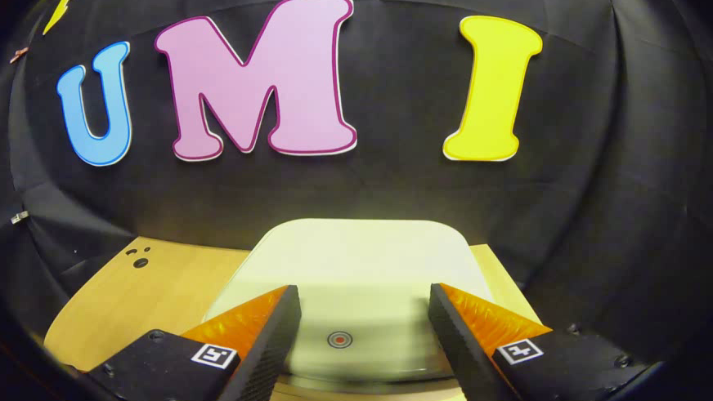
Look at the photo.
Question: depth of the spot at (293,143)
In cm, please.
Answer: 40.7 centimeters

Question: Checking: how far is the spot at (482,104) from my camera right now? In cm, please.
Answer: 35.8 centimeters

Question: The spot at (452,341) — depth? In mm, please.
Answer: 101 millimeters

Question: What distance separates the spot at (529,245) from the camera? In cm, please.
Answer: 55.4 centimeters

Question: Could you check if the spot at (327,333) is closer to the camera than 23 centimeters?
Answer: yes

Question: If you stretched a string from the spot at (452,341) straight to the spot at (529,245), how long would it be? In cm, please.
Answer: 60.5 centimeters

